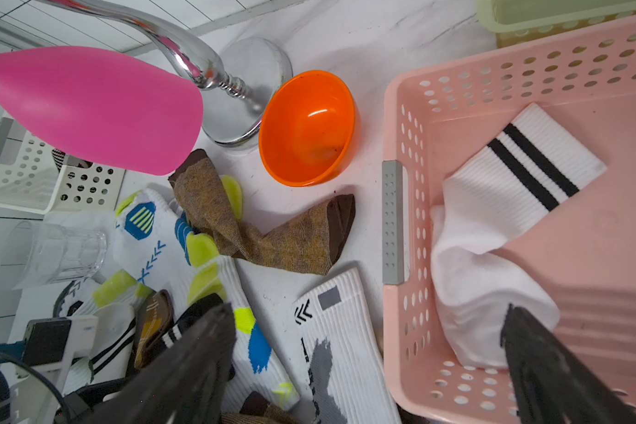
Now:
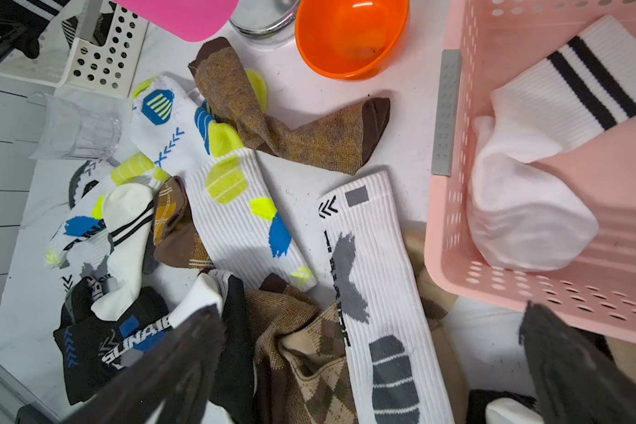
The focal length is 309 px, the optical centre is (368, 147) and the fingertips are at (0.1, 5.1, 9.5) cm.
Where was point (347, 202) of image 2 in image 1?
[320, 305]
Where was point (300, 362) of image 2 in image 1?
out of view
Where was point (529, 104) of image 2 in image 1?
[477, 192]
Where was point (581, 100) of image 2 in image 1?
[523, 184]
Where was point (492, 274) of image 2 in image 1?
[460, 379]
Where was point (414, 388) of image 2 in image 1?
out of view
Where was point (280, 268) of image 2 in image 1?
[262, 385]
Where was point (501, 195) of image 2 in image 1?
[463, 288]
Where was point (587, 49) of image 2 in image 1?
[521, 135]
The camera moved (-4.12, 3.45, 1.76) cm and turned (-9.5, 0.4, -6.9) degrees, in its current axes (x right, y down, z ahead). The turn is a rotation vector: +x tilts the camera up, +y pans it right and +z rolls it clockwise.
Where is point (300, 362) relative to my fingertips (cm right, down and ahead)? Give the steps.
Match in image 1: out of view, so can't triangulate
Depth ≈ 26.4 cm
Right of the camera ≈ -5.7 cm
Down from the camera ≈ 17.1 cm
Offset = (right, down, depth) − fingertips = (-5.7, 17.1, 26.4) − (0.1, 5.1, 9.5) = (-5.8, 12.0, 16.9) cm
Between the fingers? no
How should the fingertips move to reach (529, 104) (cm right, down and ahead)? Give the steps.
Match in image 1: (477, 192)
Lens distortion: small
Without the rotation = (477, 192) rotated by (9.5, -0.4, 6.9) degrees = (470, 153)
Disparity in x = 470 − 529 = -59 px
Pixels from centre = 470 − 368 = 102 px
Depth = (focal length × move right − pixels from centre × move ahead) ÷ disparity = (309 × (-4.12) − 102 × 1.76) ÷ (-59) = (-1273.08 − 179.52) ÷ (-59) = -1452.6 ÷ (-59) = 24.6 cm
Right of the camera ≈ 12.9 cm
Down from the camera ≈ -3.2 cm
Offset = (right, down, depth) − fingertips = (12.9, -3.2, 24.6) − (0.1, 5.1, 9.5) = (12.8, -8.3, 15.1) cm
Between the fingers? no
